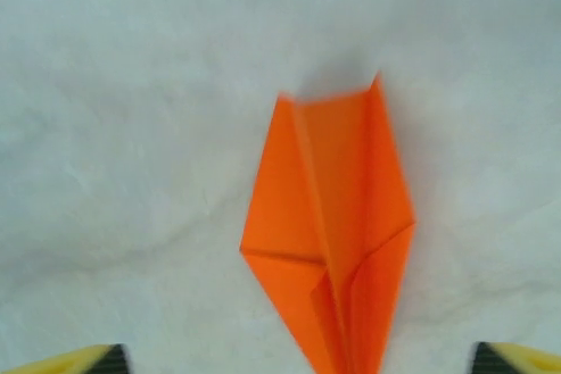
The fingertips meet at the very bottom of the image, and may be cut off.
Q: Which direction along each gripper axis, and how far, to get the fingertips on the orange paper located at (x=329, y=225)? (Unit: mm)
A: right by 19, down by 56, forward by 158
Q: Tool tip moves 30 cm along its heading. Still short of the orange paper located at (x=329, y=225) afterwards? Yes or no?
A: No
